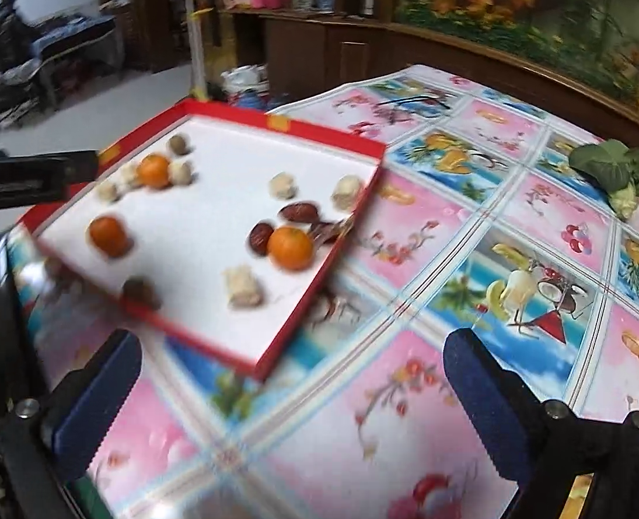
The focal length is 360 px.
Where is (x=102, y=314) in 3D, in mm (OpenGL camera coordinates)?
(-150, -41, -218)

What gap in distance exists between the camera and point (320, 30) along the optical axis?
4.197 feet

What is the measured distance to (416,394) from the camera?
0.645 ft

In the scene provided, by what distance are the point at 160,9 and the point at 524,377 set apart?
3.97 meters

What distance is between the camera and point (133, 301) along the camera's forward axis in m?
0.21

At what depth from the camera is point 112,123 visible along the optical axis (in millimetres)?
2175

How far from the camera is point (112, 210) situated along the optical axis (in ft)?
0.93

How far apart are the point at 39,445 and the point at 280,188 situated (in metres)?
0.27

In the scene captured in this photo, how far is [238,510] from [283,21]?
68.00 inches

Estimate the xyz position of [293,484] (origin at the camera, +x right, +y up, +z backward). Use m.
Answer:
(-0.011, -0.115, -0.157)

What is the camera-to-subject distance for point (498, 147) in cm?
42.2

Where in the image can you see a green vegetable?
[615, 172]

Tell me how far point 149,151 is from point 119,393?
0.34m

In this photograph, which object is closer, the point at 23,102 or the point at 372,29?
the point at 372,29

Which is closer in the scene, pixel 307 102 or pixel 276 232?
pixel 276 232

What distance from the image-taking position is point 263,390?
7.68 inches

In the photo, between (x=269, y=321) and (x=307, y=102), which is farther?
(x=307, y=102)

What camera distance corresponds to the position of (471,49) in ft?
3.40
